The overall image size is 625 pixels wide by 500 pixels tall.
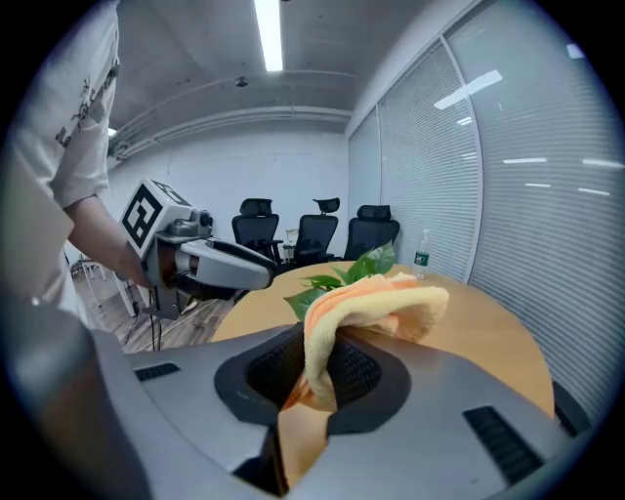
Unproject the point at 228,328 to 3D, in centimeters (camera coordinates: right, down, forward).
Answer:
(-23.8, 21.4, 34.1)

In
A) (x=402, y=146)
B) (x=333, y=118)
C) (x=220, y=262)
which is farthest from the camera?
(x=333, y=118)

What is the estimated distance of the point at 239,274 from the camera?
12.4 cm

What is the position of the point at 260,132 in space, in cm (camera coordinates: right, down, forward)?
(-109.2, -233.8, 238.0)

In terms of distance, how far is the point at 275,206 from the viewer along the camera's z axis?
270.0cm

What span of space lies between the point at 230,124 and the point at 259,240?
8.121ft

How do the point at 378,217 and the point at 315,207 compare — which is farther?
the point at 315,207

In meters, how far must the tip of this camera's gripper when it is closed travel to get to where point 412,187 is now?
1.406

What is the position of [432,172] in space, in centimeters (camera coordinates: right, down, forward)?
(85.6, -57.0, 84.4)

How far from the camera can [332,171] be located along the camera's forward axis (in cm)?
262.9

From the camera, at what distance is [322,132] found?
2468mm

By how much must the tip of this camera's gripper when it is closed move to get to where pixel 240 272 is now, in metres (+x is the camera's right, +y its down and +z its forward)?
(-0.060, -0.032, 0.017)

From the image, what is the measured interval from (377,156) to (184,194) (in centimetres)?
370.0

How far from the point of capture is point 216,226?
8.754 feet

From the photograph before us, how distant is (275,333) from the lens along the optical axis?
0.083 metres

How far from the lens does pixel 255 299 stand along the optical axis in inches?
19.12

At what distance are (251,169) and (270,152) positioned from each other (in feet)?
1.623

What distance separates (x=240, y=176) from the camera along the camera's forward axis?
2.528 m

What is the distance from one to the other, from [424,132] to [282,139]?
2.529 meters

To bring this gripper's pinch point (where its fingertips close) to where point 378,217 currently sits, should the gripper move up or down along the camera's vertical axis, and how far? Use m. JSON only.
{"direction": "up", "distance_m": 0.386}

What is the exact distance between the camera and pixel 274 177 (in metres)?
2.589

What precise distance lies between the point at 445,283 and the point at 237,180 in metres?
3.282

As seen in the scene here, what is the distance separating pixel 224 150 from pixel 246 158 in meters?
0.559

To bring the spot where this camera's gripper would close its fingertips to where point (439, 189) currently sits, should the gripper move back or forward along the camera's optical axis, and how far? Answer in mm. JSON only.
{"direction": "forward", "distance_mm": 698}

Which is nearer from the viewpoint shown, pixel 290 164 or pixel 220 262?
pixel 220 262

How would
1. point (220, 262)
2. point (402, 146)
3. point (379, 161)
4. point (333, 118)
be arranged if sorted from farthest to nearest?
point (333, 118) > point (379, 161) > point (402, 146) > point (220, 262)

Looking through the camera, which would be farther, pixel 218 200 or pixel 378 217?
pixel 218 200
